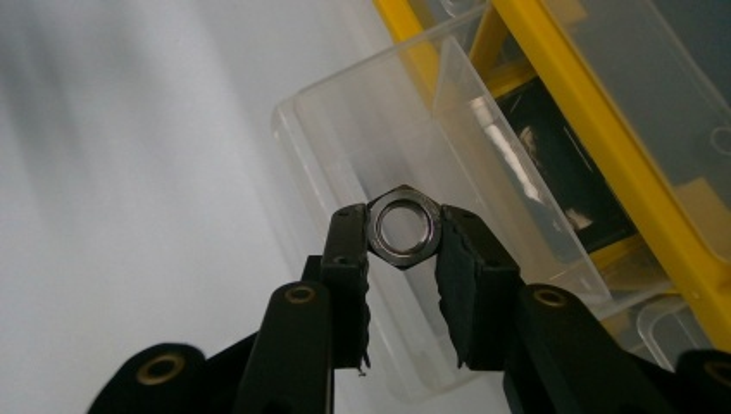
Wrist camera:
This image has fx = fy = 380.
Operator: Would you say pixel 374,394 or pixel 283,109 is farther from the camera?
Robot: pixel 374,394
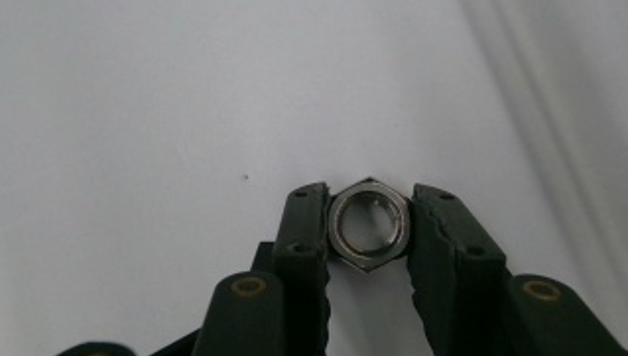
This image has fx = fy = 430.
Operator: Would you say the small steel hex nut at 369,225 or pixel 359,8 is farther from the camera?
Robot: pixel 359,8
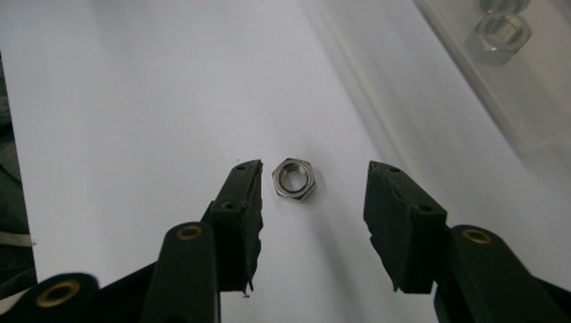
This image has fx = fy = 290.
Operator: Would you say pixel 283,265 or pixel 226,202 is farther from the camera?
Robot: pixel 283,265
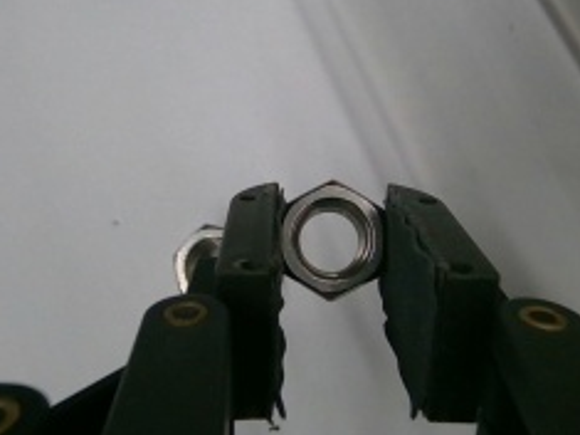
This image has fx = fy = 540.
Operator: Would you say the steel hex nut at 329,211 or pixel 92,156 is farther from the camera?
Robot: pixel 92,156
